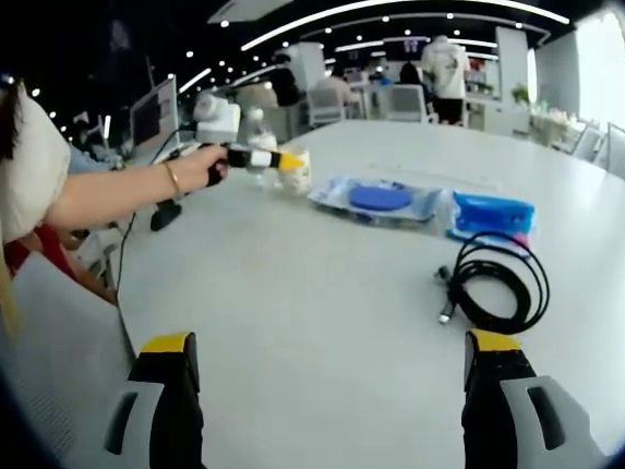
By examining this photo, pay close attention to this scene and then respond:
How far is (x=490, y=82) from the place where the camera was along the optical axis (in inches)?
119.03

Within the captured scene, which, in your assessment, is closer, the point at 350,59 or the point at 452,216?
the point at 452,216

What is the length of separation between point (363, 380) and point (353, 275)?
0.121 m

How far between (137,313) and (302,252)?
0.885 feet

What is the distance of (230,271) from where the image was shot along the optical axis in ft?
0.983

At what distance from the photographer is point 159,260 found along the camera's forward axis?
361 mm

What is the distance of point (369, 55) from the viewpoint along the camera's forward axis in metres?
2.588

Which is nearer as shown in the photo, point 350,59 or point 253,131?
point 253,131

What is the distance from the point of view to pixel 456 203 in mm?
274

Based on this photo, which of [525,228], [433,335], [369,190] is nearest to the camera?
[433,335]

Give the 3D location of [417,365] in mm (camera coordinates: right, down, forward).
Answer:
(84, 108, 153)

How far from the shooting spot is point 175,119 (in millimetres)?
559

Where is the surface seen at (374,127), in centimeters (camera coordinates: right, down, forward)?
(25.5, -45.4, 87.5)

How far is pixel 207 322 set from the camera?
0.765 feet

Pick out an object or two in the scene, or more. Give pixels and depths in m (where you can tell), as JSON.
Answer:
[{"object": "white table", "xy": [303, 304], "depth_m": 0.233}, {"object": "coiled black cable", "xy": [494, 280]}, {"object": "blue packet", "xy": [489, 217], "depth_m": 0.247}, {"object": "clear bag", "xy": [374, 199]}, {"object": "cup", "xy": [296, 175], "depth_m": 0.407}]

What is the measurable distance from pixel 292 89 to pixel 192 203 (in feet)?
10.801

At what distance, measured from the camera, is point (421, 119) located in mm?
1799

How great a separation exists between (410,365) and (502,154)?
0.668 m
